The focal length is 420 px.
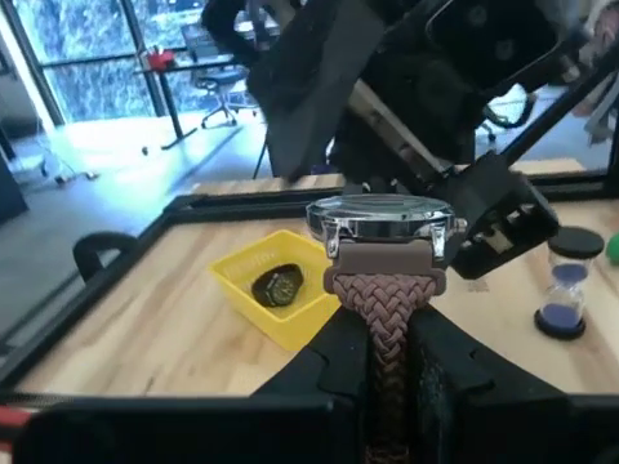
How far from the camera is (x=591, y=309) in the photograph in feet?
1.322

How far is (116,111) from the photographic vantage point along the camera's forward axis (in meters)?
4.899

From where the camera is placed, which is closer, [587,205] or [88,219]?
[587,205]

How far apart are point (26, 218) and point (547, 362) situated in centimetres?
382.2

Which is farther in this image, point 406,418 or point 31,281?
point 31,281

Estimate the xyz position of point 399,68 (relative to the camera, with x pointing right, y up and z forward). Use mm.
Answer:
(39, 71, 178)

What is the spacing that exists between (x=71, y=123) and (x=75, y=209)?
217.3cm

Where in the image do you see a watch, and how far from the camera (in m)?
(383, 232), 0.092 m

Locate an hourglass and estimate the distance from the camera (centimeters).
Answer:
(564,286), 36.8 centimeters

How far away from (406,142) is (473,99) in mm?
36

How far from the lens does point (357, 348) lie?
0.072 metres

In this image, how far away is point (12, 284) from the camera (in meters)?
2.479

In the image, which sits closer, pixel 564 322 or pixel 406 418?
pixel 406 418

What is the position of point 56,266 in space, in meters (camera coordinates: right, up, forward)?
(-1.492, -0.204, 2.587)

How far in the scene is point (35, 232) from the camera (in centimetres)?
309.4

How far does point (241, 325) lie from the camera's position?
47.7 cm

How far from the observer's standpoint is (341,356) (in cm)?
6.9

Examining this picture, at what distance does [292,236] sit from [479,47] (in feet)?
1.250

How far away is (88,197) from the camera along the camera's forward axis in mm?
3559
